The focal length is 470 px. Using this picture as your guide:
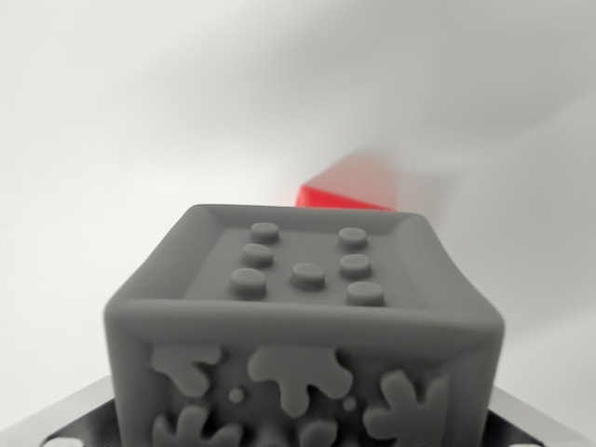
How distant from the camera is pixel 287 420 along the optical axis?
0.076 metres

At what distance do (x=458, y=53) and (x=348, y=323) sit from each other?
198 mm

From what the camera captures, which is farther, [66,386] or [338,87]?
[66,386]

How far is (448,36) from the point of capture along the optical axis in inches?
8.90

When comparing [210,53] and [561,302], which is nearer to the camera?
[210,53]

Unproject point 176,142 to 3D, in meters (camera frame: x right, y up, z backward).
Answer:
(-0.066, 0.042, -0.243)

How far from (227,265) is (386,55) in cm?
17.8

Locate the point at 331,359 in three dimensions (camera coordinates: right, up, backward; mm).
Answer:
(4, -20, -70)

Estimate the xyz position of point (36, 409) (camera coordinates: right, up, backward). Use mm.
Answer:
(-166, -114, -294)

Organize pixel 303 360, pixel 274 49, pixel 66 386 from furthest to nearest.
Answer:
pixel 66 386
pixel 274 49
pixel 303 360

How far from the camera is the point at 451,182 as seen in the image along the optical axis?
0.248m

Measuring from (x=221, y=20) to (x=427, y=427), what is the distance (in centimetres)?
20.7

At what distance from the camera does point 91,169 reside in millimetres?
248

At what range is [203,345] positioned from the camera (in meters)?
0.070

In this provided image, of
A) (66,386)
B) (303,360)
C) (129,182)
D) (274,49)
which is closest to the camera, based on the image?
(303,360)

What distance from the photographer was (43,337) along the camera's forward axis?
279 mm

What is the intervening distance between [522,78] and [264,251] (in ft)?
0.655

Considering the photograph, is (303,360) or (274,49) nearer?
(303,360)

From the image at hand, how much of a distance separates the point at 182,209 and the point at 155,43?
8.4 centimetres

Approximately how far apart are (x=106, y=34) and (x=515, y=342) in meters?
0.274

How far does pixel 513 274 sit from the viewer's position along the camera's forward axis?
10.38 inches

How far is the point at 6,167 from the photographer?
0.813 feet

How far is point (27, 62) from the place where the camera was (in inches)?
9.13
